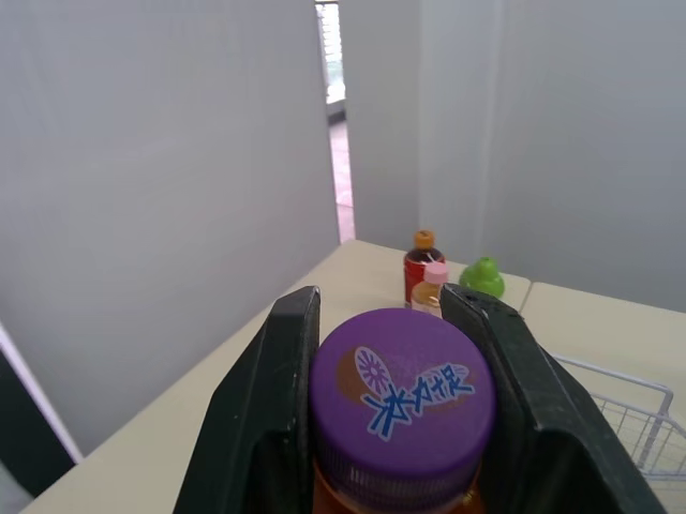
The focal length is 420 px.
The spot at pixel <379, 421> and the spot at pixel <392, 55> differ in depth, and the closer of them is the spot at pixel <379, 421>.
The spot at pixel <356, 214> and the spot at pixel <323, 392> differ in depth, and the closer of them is the spot at pixel <323, 392>.
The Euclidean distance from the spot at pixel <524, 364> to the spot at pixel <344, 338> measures 30 millimeters.
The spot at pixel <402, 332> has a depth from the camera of 75 millimeters.
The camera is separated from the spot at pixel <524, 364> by 66 millimeters.
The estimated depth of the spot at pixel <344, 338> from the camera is 75 millimeters.
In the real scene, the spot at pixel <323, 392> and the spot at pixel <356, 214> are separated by 1068 millimeters, point to point.
